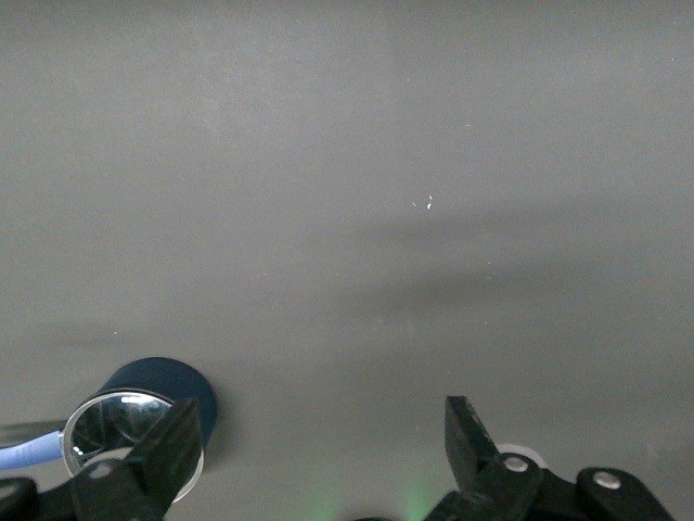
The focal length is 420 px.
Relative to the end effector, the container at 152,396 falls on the left.
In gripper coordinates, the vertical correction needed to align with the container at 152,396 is 12.9 centimetres down.
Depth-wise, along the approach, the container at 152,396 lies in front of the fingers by 33.7 centimetres.
